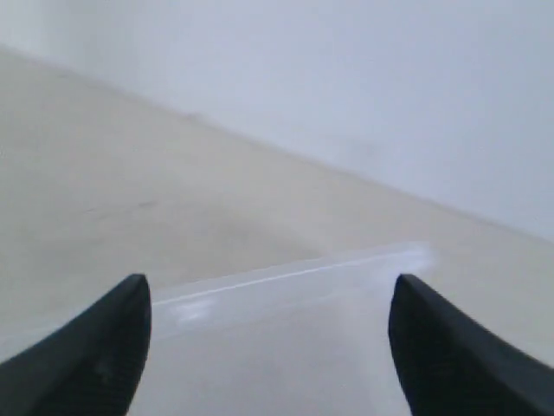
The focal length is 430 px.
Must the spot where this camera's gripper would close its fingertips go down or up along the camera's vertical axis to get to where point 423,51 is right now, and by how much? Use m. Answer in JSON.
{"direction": "up", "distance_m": 0.156}

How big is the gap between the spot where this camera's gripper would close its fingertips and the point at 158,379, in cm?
23.6

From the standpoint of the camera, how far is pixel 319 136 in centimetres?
48.0

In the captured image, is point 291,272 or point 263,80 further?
point 263,80

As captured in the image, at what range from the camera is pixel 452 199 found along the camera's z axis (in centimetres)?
46.9

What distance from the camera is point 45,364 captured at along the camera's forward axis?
0.074 metres

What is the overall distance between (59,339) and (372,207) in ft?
1.324

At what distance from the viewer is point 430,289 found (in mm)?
107

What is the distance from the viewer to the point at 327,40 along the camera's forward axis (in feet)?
1.348

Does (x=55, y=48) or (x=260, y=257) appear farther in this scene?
(x=55, y=48)

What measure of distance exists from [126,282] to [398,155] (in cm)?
39.7

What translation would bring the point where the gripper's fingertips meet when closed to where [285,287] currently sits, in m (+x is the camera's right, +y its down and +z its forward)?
(0.009, 0.053, 0.257)

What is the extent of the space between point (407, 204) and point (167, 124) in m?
0.283

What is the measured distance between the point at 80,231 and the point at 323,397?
243 millimetres

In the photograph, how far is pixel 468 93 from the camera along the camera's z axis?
390 millimetres

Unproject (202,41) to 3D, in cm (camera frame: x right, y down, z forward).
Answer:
(-7.9, -16.2, 46.4)

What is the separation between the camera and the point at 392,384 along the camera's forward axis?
0.345m

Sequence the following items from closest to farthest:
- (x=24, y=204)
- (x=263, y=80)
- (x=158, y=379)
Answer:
(x=158, y=379) < (x=24, y=204) < (x=263, y=80)

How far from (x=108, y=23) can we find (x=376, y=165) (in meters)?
0.348

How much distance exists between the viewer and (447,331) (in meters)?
0.087

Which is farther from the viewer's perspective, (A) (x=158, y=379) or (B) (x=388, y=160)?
(B) (x=388, y=160)

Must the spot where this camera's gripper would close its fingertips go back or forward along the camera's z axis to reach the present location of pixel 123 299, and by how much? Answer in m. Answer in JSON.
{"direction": "back", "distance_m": 0.021}

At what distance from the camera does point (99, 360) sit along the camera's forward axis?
0.084 meters

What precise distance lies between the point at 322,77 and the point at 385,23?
0.264ft

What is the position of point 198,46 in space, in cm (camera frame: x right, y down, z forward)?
(-8.5, -15.8, 47.0)

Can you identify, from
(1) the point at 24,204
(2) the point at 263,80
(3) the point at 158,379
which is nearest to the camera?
(3) the point at 158,379

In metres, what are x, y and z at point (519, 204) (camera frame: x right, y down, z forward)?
(0.251, 0.014, 0.443)
